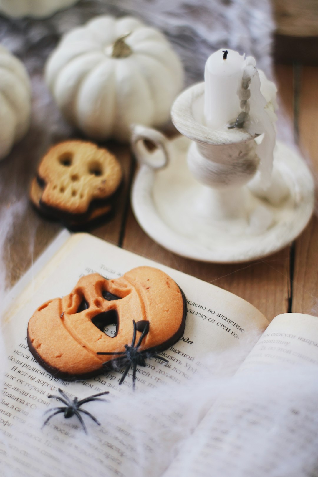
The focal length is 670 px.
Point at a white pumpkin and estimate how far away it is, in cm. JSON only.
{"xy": [114, 76], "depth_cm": 53.0}
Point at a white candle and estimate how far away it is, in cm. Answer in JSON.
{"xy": [241, 101], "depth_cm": 41.5}
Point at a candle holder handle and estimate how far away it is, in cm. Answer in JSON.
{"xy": [155, 141], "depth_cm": 50.7}
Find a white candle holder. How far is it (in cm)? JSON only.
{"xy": [216, 190], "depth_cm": 47.9}
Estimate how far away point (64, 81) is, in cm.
53.8
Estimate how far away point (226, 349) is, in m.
0.419
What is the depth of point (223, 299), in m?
0.436
